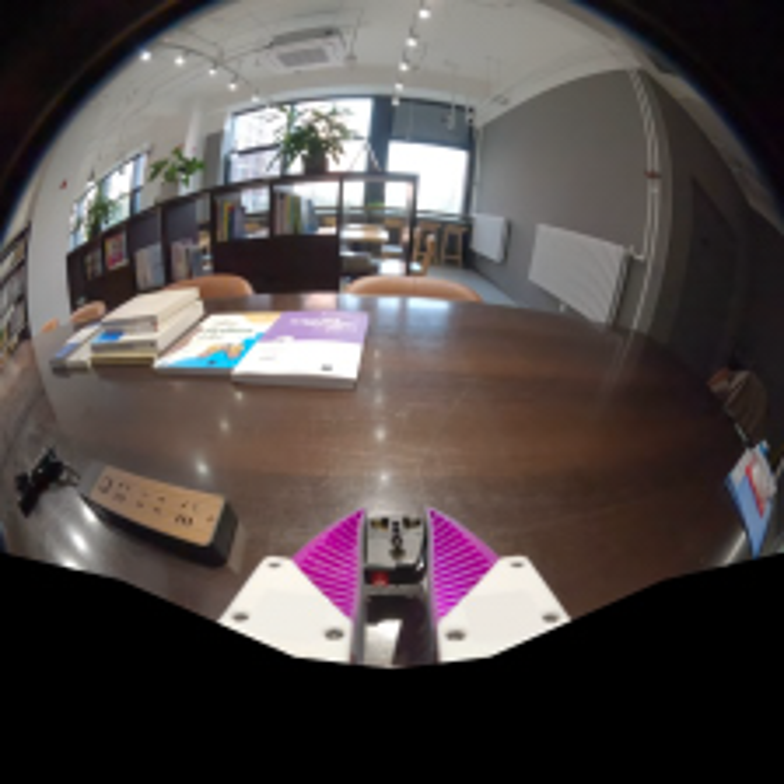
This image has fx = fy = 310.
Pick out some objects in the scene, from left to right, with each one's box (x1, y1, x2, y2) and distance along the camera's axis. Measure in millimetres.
dark wooden bookshelf: [66, 172, 420, 308], 1503 mm
brown chair: [168, 273, 256, 301], 858 mm
purple and white book: [231, 312, 368, 388], 490 mm
brown chair: [346, 276, 483, 301], 868 mm
brown chair: [441, 224, 466, 266], 5395 mm
white radiator: [472, 214, 508, 262], 4368 mm
white radiator: [528, 224, 626, 326], 2172 mm

